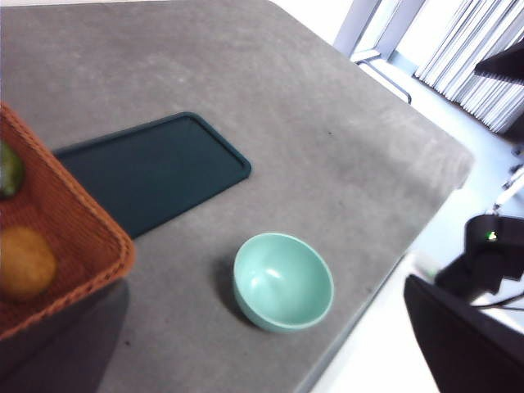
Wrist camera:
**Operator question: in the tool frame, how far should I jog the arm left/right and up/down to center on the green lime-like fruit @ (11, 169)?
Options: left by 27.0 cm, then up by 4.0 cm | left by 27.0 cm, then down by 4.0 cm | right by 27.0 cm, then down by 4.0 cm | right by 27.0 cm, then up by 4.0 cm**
left by 27.0 cm, then down by 4.0 cm

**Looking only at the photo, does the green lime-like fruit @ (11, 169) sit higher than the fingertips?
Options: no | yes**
yes

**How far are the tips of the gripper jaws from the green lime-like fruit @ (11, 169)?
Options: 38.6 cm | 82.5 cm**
38.6 cm

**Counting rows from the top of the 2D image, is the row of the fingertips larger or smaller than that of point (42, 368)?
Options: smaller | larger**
smaller

